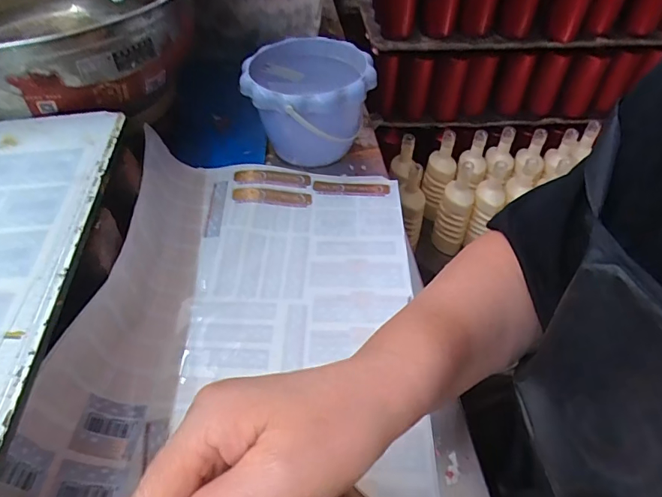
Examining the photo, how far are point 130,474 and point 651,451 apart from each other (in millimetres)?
328

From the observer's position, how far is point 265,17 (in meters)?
0.70

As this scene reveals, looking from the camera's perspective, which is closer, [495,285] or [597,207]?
[597,207]

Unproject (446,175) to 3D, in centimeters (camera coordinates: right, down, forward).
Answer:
(32.0, -20.2, 124.2)

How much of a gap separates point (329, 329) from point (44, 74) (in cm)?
34.0

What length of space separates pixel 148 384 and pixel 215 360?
0.187ft

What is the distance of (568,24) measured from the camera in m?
1.10

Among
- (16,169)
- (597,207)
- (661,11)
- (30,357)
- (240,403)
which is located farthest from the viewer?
(661,11)

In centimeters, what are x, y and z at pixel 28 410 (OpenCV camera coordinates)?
(-20.1, 10.8, 30.0)

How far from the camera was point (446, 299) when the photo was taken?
27.5 centimetres

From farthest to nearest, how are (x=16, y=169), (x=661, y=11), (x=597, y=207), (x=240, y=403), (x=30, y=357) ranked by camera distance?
1. (x=661, y=11)
2. (x=16, y=169)
3. (x=30, y=357)
4. (x=597, y=207)
5. (x=240, y=403)

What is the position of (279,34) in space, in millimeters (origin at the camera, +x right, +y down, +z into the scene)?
(-84, -349, 735)

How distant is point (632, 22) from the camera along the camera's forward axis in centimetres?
110.9

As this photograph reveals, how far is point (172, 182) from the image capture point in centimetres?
51.1

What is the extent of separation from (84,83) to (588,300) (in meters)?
0.44

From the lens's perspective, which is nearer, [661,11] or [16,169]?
[16,169]

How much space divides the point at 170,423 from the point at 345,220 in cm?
27.3

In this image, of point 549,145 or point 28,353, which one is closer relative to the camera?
point 28,353

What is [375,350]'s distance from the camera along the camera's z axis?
8.90 inches

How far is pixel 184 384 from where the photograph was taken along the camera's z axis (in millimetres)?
379

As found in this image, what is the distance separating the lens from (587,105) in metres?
1.29

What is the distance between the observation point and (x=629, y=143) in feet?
0.75

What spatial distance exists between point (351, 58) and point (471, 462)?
0.46 m
